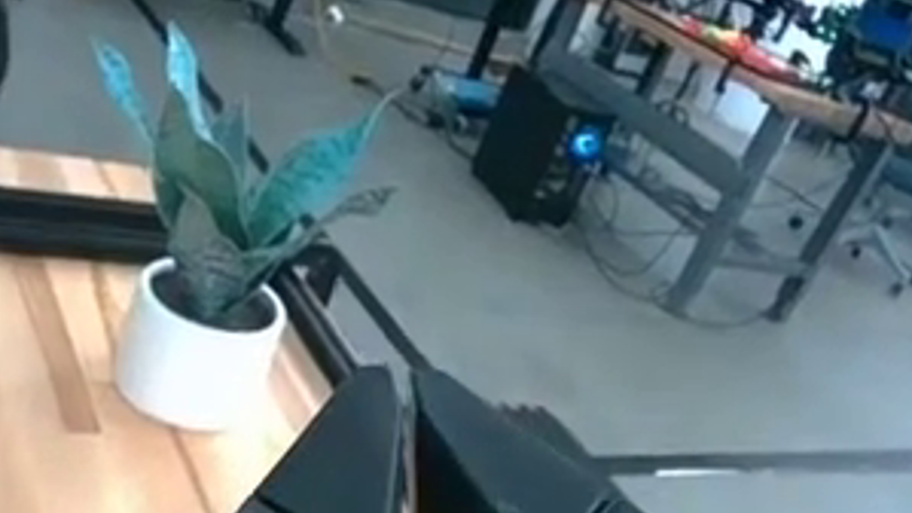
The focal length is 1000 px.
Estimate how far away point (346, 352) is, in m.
0.760
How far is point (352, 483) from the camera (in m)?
0.077
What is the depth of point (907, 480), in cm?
301.6
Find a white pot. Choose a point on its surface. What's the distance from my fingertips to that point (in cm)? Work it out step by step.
Where the fingertips would meet: at (426, 410), depth: about 10.9 cm
White pot: at (190, 367), depth: about 61.9 cm
Forward = object depth - fingertip depth = 61.9 - 10.9 = 51.0 cm
Right of the fingertips: about -9.7 cm
Down from the fingertips: about 6.0 cm
Straight-line distance = sqrt(forward^2 + right^2 + down^2) = sqrt(51.0^2 + (-9.7)^2 + 6.0^2) = 52.3 cm
